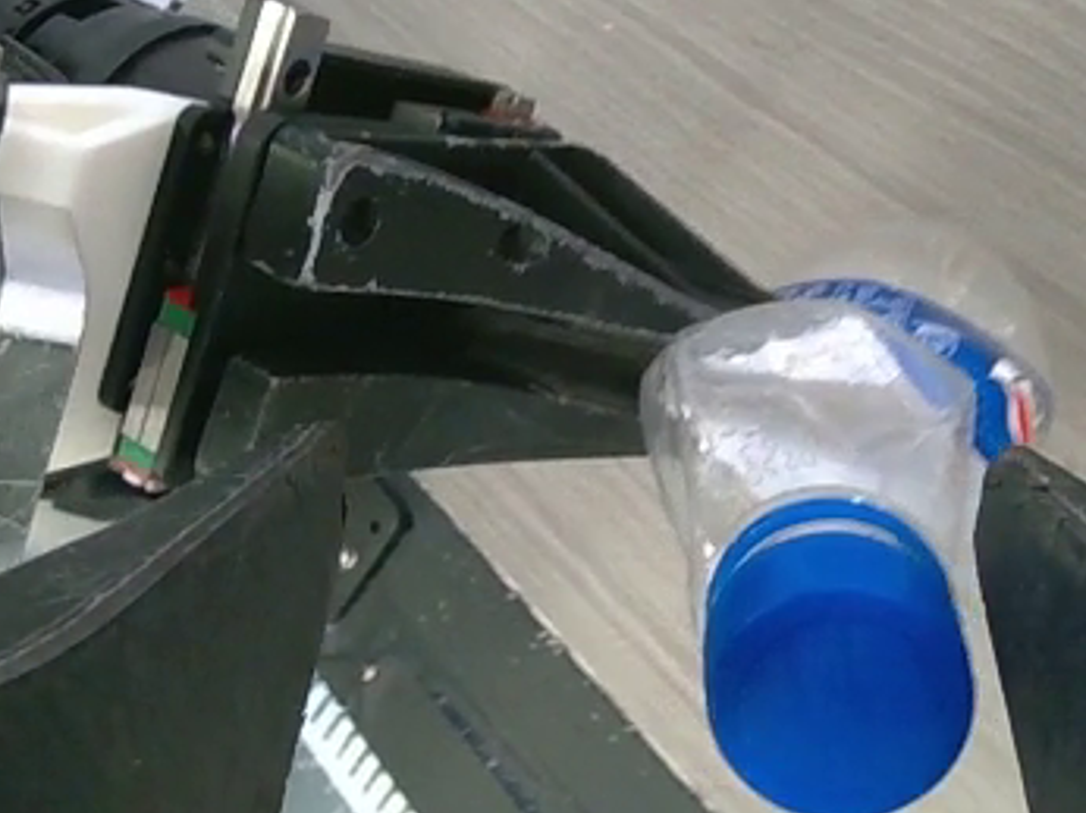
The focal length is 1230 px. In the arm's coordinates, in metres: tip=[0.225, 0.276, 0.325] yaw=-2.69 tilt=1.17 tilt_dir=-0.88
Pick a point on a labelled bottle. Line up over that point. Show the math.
Labelled bottle: pixel (830, 425)
Spot straight below the gripper: (772, 489)
Error right in the image ≈ 0.009 m
Error up in the image ≈ 0.009 m
Image right, in the arm's axes = (cos(yaw), sin(yaw)) = (cos(-2.69), sin(-2.69)) = (-0.900, -0.436)
Image up, in the arm's axes = (-sin(yaw), cos(yaw)) = (0.436, -0.900)
Move = error right × image right + error up × image up = 0.009 × (-0.900, -0.436) + 0.009 × (0.436, -0.900) = (-0.004, -0.012) m
New position = tip + move = (0.225, 0.276) + (-0.004, -0.012) = (0.221, 0.264) m
Distance to move = √((-0.004)² + (-0.012)²) = 0.013 m
Lined up before the move (within 0.02 m)? 0.013 < 0.02, so yes
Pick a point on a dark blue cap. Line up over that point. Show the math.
Dark blue cap: pixel (836, 660)
Spot straight below the gripper: (772, 489)
Error right in the image ≈ 0.025 m
Error up in the image ≈ -0.021 m
Image right, in the arm's axes = (cos(yaw), sin(yaw)) = (cos(-2.69), sin(-2.69)) = (-0.900, -0.436)
Image up, in the arm's axes = (-sin(yaw), cos(yaw)) = (0.436, -0.900)
Move = error right × image right + error up × image up = 0.025 × (-0.900, -0.436) + (-0.021) × (0.436, -0.900) = (-0.032, 0.008) m
New position = tip + move = (0.225, 0.276) + (-0.032, 0.008) = (0.193, 0.284) m
Distance to move = √((-0.032)² + 0.008²) = 0.033 m
Lined up before the move (within 0.02 m)? 0.033 ≥ 0.02, so no
